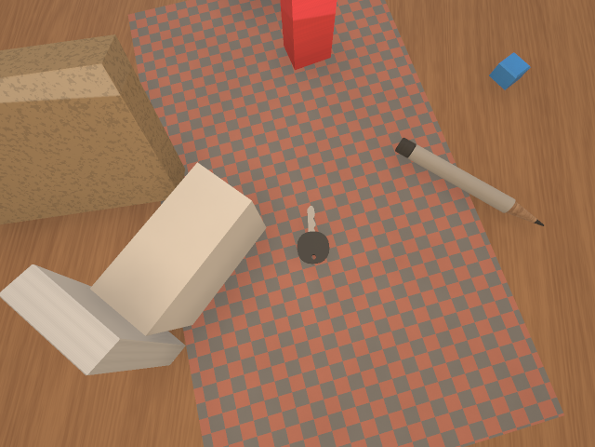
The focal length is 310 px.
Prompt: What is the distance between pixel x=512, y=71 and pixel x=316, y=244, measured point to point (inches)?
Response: 9.0

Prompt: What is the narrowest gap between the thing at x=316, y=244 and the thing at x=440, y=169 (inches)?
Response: 3.4

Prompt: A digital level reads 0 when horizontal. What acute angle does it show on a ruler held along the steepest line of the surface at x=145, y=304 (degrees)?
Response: 0

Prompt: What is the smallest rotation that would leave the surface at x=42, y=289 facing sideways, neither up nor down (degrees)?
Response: 79

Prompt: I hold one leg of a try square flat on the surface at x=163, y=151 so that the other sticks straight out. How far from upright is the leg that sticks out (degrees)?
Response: 90

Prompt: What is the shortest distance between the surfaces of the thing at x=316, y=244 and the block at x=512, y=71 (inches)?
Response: 8.2

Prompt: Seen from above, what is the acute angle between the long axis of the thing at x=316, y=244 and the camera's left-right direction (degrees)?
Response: 88

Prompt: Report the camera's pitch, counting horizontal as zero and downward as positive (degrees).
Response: 76

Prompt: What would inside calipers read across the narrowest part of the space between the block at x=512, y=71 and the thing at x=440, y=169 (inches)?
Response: 3.8

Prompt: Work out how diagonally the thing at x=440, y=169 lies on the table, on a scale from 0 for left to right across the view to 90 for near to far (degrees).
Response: 34

